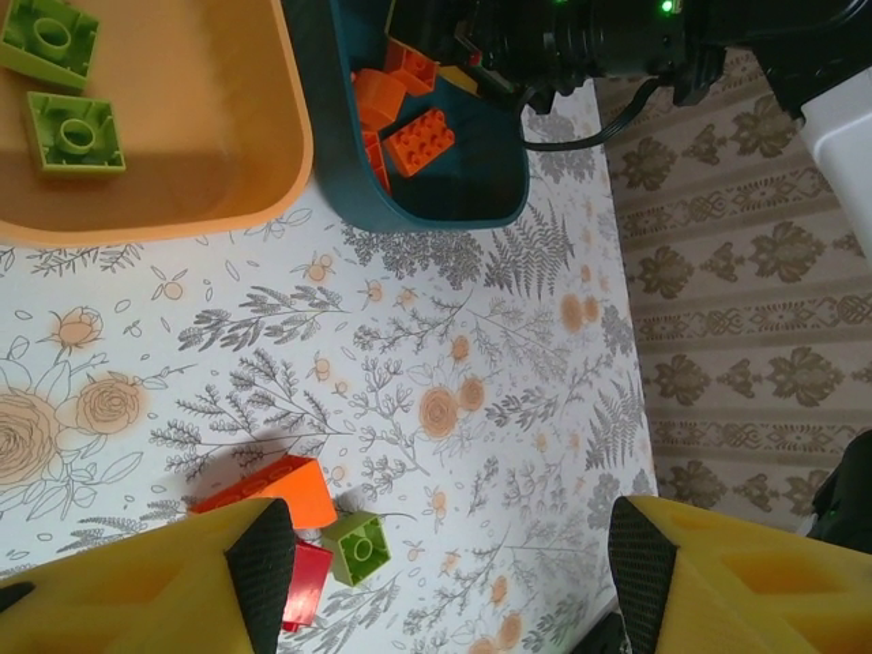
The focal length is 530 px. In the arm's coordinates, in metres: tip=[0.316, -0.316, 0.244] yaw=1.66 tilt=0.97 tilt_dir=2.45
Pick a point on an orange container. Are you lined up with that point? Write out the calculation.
Orange container: pixel (198, 78)
Going straight down, the gripper lands at: (107, 462)
Error right in the picture ~ 0.024 m
Error up in the picture ~ 0.208 m
Picture right, in the arm's axes = (cos(yaw), sin(yaw)) = (cos(1.66), sin(1.66)) = (-0.089, 0.996)
Picture up, in the arm's axes = (-sin(yaw), cos(yaw)) = (-0.996, -0.089)
Move = error right * picture right + error up * picture up = 0.024 * (-0.089, 0.996) + 0.208 * (-0.996, -0.089) = (-0.209, 0.005) m
Target = tip + move = (0.316, -0.316) + (-0.209, 0.005) = (0.107, -0.311) m
Distance to move = sqrt((-0.209)**2 + 0.005**2) = 0.209 m
Lined up (within 0.02 m)? 0.209 >= 0.02, so no
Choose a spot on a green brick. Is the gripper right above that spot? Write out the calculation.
Green brick: pixel (71, 130)
Going straight down, the gripper lands at: (107, 462)
Error right in the picture ~ -0.033 m
Error up in the picture ~ 0.148 m
Picture right, in the arm's axes = (cos(yaw), sin(yaw)) = (cos(1.66), sin(1.66)) = (-0.089, 0.996)
Picture up, in the arm's axes = (-sin(yaw), cos(yaw)) = (-0.996, -0.089)
Move = error right * picture right + error up * picture up = -0.033 * (-0.089, 0.996) + 0.148 * (-0.996, -0.089) = (-0.144, -0.046) m
Target = tip + move = (0.316, -0.316) + (-0.144, -0.046) = (0.172, -0.362) m
Distance to move = sqrt((-0.144)**2 + (-0.046)**2) = 0.151 m
Lined up (within 0.02 m)? 0.151 >= 0.02, so no
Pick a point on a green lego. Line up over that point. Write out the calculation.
Green lego: pixel (356, 541)
Going straight down, the gripper lands at: (107, 462)
Error right in the picture ~ 0.132 m
Error up in the picture ~ -0.053 m
Picture right, in the arm's axes = (cos(yaw), sin(yaw)) = (cos(1.66), sin(1.66)) = (-0.089, 0.996)
Picture up, in the arm's axes = (-sin(yaw), cos(yaw)) = (-0.996, -0.089)
Move = error right * picture right + error up * picture up = 0.132 * (-0.089, 0.996) + (-0.053) * (-0.996, -0.089) = (0.041, 0.136) m
Target = tip + move = (0.316, -0.316) + (0.041, 0.136) = (0.357, -0.180) m
Distance to move = sqrt(0.041**2 + 0.136**2) = 0.142 m
Lined up already (within 0.02 m)? 0.142 >= 0.02, so no
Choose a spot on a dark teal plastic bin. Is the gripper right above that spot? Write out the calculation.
Dark teal plastic bin: pixel (473, 187)
Going straight down, the gripper lands at: (107, 462)
Error right in the picture ~ 0.237 m
Error up in the picture ~ 0.206 m
Picture right, in the arm's axes = (cos(yaw), sin(yaw)) = (cos(1.66), sin(1.66)) = (-0.089, 0.996)
Picture up, in the arm's axes = (-sin(yaw), cos(yaw)) = (-0.996, -0.089)
Move = error right * picture right + error up * picture up = 0.237 * (-0.089, 0.996) + 0.206 * (-0.996, -0.089) = (-0.226, 0.218) m
Target = tip + move = (0.316, -0.316) + (-0.226, 0.218) = (0.090, -0.098) m
Distance to move = sqrt((-0.226)**2 + 0.218**2) = 0.314 m
Lined up (within 0.02 m)? 0.314 >= 0.02, so no
